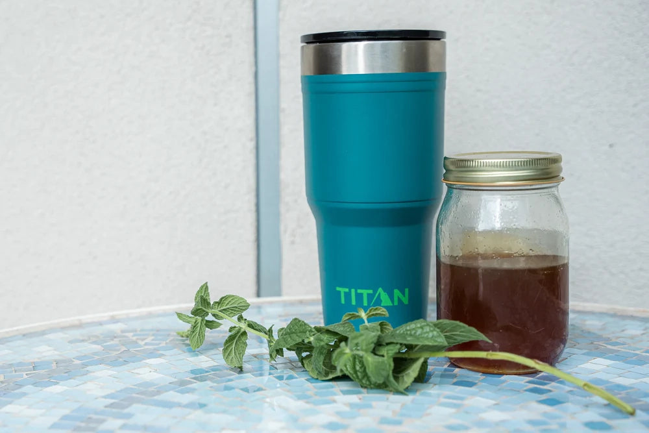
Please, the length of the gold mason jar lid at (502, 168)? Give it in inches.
2.8

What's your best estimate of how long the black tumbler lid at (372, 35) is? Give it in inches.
3.6

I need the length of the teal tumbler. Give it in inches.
7.3

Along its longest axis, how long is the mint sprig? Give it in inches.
10.8

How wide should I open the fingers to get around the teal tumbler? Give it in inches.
3.5

